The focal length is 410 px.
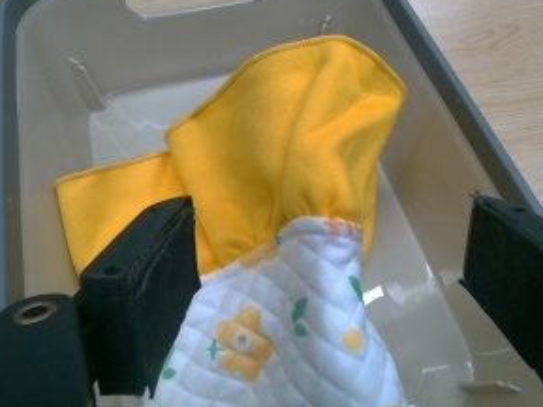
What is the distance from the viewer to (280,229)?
0.539 feet

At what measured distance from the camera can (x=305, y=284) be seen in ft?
0.479

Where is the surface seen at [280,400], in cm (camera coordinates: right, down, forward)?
(0.4, 7.3, 15.1)

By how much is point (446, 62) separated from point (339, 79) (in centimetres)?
6.4

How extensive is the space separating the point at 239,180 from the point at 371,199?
66 millimetres

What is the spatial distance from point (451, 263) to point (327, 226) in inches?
4.14

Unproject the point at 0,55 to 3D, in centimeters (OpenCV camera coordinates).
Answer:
(-11.6, -6.4, 17.8)

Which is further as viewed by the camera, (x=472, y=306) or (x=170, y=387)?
(x=472, y=306)

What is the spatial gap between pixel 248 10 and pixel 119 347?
0.234m

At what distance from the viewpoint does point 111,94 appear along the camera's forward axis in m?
0.273

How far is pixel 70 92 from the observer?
24.5cm

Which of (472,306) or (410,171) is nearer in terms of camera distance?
(472,306)

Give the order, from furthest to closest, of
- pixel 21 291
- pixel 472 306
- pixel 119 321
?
pixel 472 306, pixel 21 291, pixel 119 321

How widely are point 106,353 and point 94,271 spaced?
14mm

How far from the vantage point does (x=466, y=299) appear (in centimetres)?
20.7

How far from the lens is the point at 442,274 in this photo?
0.221 meters

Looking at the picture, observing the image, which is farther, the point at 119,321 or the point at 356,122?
the point at 356,122

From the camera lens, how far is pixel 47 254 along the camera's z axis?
166 mm

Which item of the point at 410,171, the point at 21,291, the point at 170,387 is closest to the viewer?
the point at 21,291

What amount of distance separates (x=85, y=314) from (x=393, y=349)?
18.1cm

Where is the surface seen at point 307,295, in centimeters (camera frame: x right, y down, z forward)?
(1.3, 3.2, 14.4)

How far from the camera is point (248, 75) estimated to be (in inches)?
6.77

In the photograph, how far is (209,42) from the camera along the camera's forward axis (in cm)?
26.5
